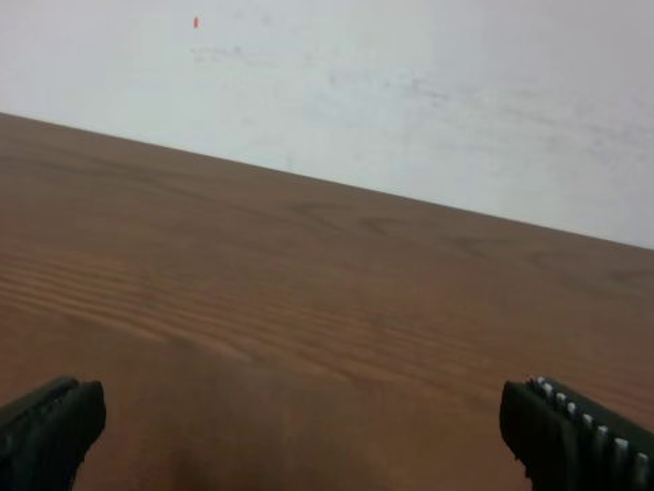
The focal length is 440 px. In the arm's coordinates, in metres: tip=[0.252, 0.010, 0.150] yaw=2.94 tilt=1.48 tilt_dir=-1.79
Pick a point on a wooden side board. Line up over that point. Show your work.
Wooden side board: at (304, 318)
Going straight down, the gripper lands: below the image
Offset right in the image ≈ 0.033 m
Offset up in the image ≈ 0.232 m
Image right, in the arm's axes = (cos(yaw), sin(yaw)) = (cos(2.94), sin(2.94)) = (-0.980, 0.200)
Image up, in the arm's axes = (-sin(yaw), cos(yaw)) = (-0.200, -0.980)
Move = offset right × image right + offset up × image up = 0.033 × (-0.980, 0.200) + 0.232 × (-0.200, -0.980) = (-0.079, -0.221) m
Goal = tip + move = (0.252, 0.010) + (-0.079, -0.221) = (0.173, -0.211) m
Distance to move = √((-0.079)² + (-0.221)²) = 0.235 m
Lined up before the move (within 0.02 m)? 0.235 ≥ 0.02, so no
